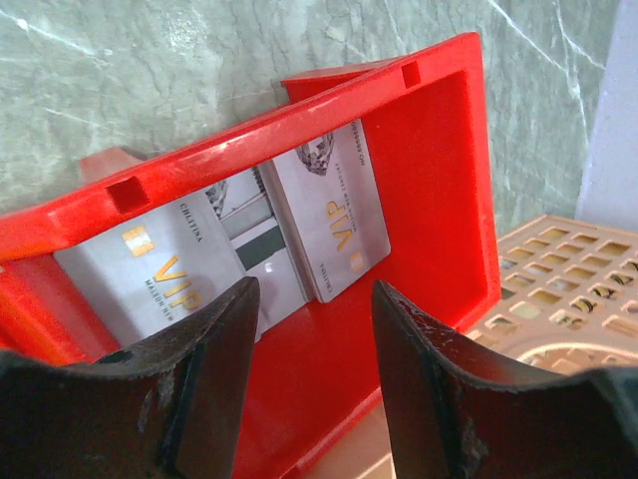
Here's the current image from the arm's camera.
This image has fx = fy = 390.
If you measured from the camera, would point 438,30 or point 84,223 be closer?
Point 84,223, by the look of it.
the depth at point 434,298?
Close to 19.1 centimetres.
how far away is point 541,286 from the camera in this shot
Point 541,286 sits about 24.3 centimetres away.
